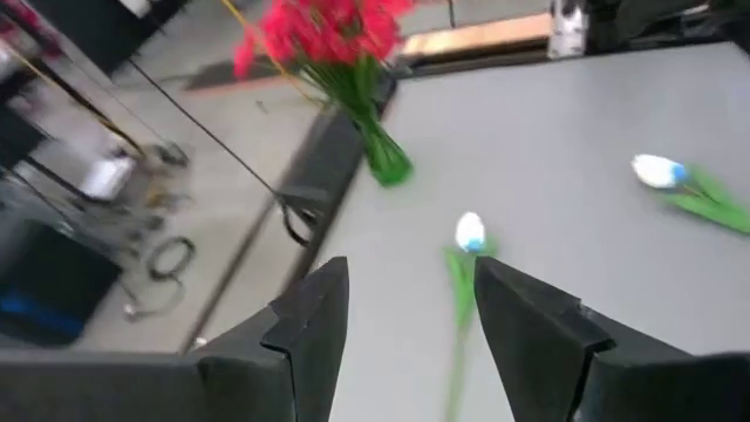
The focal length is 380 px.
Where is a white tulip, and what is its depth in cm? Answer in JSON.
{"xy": [662, 174], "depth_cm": 41.6}
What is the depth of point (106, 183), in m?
2.647
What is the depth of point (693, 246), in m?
0.385
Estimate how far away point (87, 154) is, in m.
3.007
